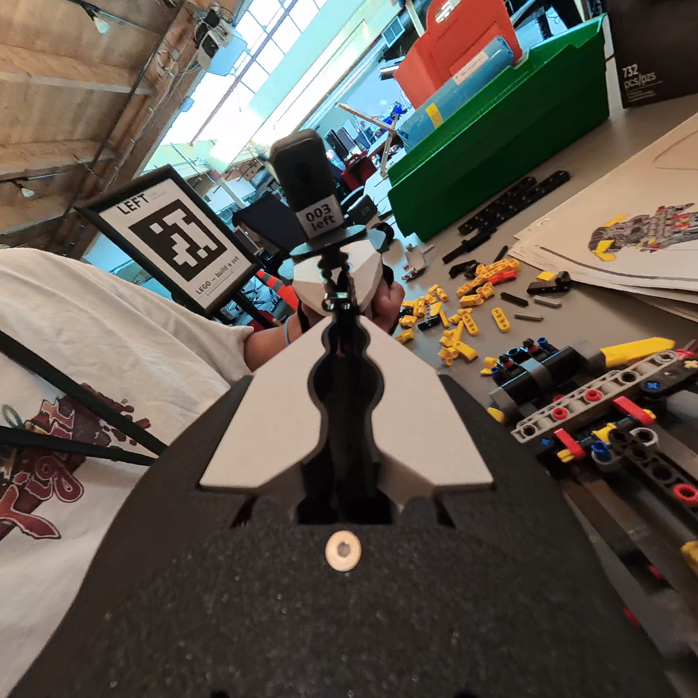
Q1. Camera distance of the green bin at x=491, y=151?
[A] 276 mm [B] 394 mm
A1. B

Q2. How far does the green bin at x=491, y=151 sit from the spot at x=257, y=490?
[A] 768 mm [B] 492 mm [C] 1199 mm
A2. B

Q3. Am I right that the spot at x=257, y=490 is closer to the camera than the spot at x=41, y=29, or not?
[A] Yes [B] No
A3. A

